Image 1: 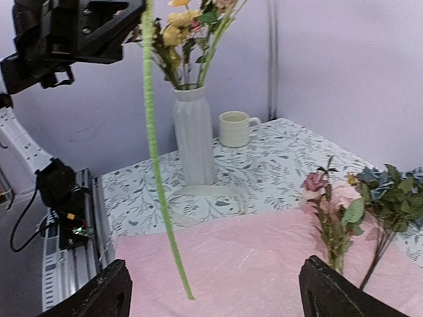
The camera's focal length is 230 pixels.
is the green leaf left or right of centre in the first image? Right.
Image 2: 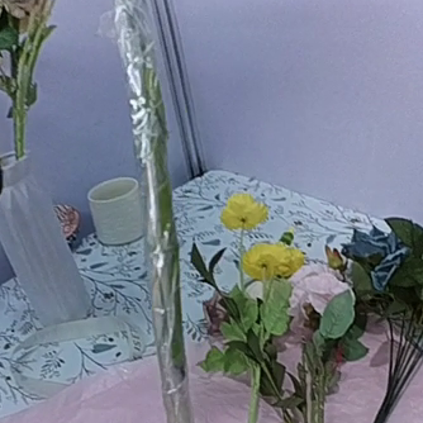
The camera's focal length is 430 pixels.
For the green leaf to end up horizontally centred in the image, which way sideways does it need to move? Left.
